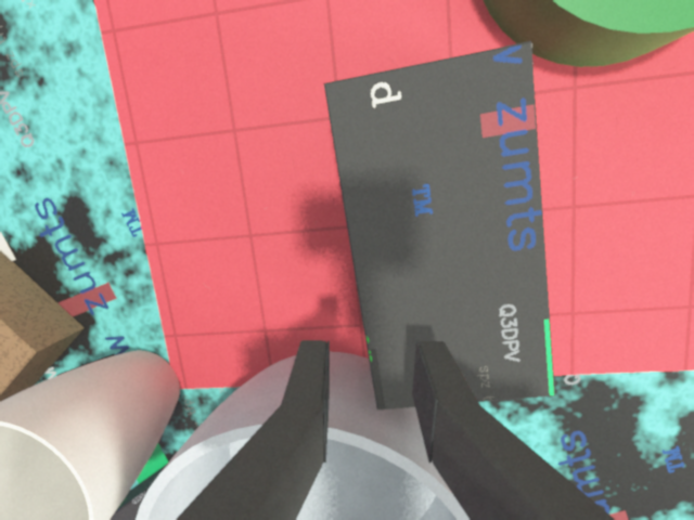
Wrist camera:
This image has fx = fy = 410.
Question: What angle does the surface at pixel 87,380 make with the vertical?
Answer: 8 degrees.

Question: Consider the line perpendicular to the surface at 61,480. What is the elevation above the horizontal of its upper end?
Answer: 8 degrees.

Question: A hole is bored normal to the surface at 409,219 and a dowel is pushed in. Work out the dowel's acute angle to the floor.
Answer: 90 degrees.

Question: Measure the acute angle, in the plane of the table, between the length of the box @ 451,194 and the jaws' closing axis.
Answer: 80 degrees.

